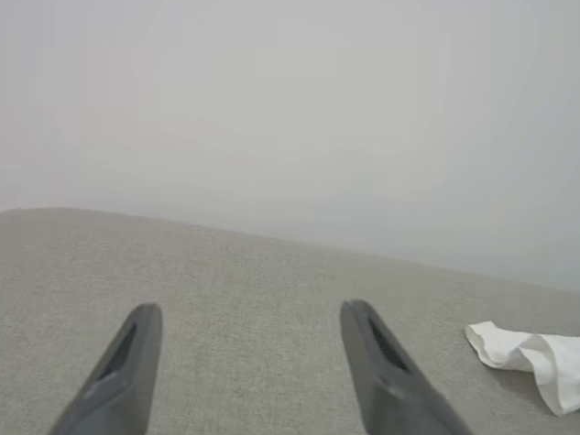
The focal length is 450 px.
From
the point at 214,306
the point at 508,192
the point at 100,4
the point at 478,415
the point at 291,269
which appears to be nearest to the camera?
the point at 478,415

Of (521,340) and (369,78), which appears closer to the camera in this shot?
(521,340)

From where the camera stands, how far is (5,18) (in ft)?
1.644

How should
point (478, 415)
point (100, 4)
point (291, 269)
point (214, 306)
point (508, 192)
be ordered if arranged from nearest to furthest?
1. point (478, 415)
2. point (214, 306)
3. point (291, 269)
4. point (100, 4)
5. point (508, 192)

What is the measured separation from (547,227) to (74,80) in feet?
2.084

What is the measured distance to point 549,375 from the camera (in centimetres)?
28.9

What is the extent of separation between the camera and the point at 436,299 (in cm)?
39.4

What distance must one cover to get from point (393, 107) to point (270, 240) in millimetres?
231

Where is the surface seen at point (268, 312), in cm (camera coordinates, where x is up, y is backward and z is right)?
(-7.3, -33.8, -1.7)

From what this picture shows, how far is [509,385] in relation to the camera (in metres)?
0.310

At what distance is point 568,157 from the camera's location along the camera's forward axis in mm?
587

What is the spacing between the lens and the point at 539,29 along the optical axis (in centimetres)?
52.2

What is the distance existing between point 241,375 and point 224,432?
43 mm

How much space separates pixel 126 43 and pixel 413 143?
358mm

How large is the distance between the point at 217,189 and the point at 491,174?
1.144ft

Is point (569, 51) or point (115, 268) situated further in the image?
point (569, 51)

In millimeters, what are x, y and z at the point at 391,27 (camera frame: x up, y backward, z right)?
(206, -514, 109)

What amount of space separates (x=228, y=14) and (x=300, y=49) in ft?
0.286

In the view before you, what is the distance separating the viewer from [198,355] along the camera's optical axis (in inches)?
11.19

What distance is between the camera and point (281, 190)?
1.949 ft

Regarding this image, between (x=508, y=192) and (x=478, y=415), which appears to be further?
(x=508, y=192)

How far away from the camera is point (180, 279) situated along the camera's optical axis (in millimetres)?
361

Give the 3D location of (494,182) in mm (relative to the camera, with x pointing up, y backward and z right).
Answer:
(43, -598, 258)
